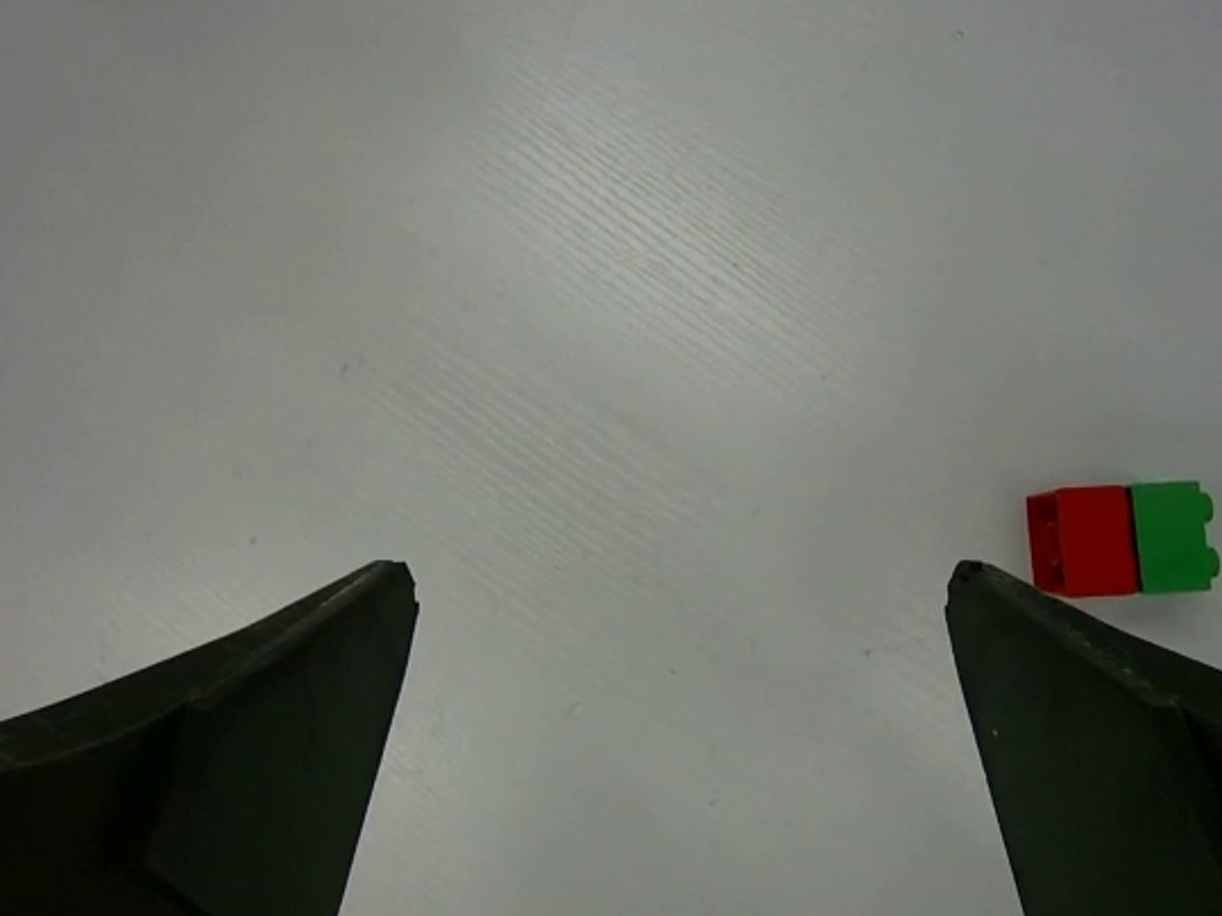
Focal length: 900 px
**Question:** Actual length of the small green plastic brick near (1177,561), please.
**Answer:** 3.0 centimeters

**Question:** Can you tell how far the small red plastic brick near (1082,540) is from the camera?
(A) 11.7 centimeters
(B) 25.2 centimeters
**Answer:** (B)

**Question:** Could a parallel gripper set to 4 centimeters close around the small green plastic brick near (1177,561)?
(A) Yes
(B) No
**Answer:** (A)

